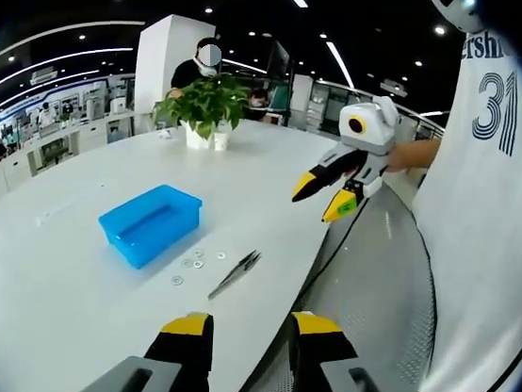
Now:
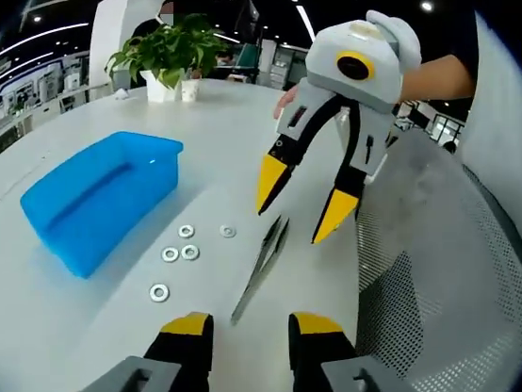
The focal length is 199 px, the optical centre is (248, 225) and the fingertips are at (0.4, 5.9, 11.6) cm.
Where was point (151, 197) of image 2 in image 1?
[181, 231]
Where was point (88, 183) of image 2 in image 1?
[141, 215]
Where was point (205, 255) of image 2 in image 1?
[206, 267]
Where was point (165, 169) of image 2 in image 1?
[190, 216]
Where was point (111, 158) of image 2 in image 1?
[158, 202]
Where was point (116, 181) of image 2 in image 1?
[160, 217]
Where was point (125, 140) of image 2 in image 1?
[167, 192]
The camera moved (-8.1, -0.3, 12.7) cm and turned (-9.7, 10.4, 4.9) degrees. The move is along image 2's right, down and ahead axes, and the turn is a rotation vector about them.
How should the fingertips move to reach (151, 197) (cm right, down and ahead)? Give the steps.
In image 1: (181, 231)
Lens distortion: too large to triangulate
Depth by eye: about 18.1 cm
Right of the camera: about -9.7 cm
Down from the camera: about -2.8 cm
From the fingertips = (right, down, depth) - fingertips = (-9.7, -2.8, 18.1) - (0.4, 5.9, 11.6) = (-10.1, -8.7, 6.5) cm
If I closed now, would that point be between the fingertips? no
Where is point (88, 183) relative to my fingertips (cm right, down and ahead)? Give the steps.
In image 1: (141, 215)
Lens distortion: too large to triangulate
Depth by eye: about 18.6 cm
Right of the camera: about -20.2 cm
Down from the camera: about -5.3 cm
From the fingertips = (right, down, depth) - fingertips = (-20.2, -5.3, 18.6) - (0.4, 5.9, 11.6) = (-20.6, -11.2, 7.0) cm
If I closed now, would that point be between the fingertips? no
